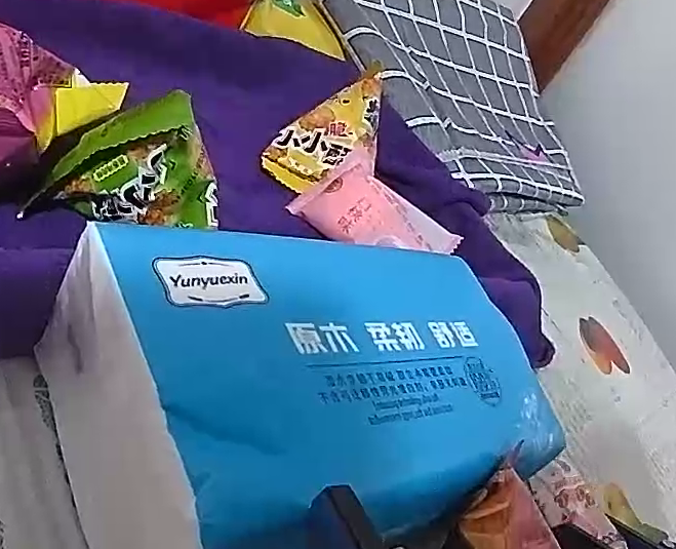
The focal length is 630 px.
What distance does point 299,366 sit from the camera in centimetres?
14.5

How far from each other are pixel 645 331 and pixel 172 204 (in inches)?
19.25

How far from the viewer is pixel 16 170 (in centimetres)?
18.2

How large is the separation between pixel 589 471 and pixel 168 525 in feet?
0.91

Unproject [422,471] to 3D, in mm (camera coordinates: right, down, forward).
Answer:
(22, 47, 149)

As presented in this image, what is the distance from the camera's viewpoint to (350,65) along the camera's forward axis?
16.81 inches

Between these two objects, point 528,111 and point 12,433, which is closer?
point 12,433

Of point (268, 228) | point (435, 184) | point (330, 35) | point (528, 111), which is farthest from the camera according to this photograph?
point (528, 111)

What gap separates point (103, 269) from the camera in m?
0.14

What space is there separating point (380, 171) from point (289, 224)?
11.6 cm

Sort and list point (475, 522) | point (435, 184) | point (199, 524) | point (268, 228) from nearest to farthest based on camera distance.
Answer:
1. point (199, 524)
2. point (475, 522)
3. point (268, 228)
4. point (435, 184)

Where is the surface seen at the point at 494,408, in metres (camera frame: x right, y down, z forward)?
(0.049, 0.039, 0.185)

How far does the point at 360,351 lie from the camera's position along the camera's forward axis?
0.531 feet

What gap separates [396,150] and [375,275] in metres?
0.21

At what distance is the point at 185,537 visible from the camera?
10.9 cm

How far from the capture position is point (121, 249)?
0.463 feet

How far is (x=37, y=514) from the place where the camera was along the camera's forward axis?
0.458 feet

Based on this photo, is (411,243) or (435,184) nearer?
(411,243)

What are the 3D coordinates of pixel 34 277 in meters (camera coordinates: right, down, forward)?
(-0.079, 0.000, 0.152)

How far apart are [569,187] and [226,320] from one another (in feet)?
1.82

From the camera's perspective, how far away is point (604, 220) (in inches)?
28.60

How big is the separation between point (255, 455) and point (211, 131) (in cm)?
23.1

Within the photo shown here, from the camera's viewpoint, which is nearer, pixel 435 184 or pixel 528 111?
pixel 435 184
